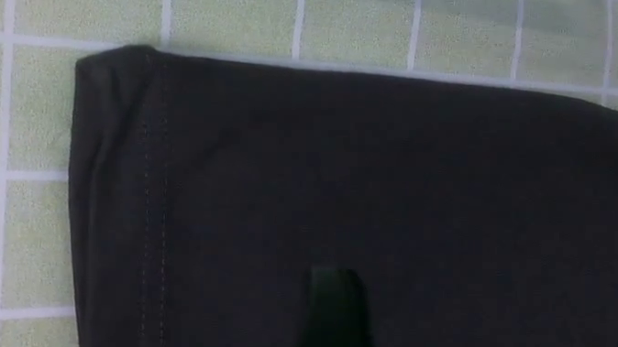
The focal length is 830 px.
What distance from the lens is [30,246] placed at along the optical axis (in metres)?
0.232

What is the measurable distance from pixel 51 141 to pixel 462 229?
15.0 centimetres

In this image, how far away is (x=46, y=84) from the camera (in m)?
0.233

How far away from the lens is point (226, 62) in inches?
10.17

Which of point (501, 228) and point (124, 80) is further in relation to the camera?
point (501, 228)

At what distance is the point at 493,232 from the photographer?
1.025 feet

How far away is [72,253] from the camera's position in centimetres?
23.7

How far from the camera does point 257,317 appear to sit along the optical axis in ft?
0.866

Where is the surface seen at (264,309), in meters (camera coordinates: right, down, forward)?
(-0.014, 0.043, 0.265)

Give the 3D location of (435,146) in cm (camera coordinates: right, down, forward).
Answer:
(4.5, -1.0, 29.9)

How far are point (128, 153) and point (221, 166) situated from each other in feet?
0.101

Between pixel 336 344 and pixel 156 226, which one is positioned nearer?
pixel 336 344

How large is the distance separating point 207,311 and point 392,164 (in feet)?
0.272

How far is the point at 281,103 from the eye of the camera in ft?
0.879

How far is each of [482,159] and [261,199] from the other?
9.2 cm

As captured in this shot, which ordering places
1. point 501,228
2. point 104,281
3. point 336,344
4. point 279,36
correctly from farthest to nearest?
point 501,228, point 279,36, point 104,281, point 336,344

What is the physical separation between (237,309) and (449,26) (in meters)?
0.130

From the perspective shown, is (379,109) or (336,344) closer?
(336,344)

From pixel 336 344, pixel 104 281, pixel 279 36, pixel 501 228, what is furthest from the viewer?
pixel 501 228

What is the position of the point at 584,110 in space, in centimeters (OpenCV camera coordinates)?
(10.8, -2.5, 33.8)

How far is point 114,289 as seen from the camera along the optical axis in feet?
0.789

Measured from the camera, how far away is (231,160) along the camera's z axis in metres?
0.259

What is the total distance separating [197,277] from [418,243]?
0.083 m
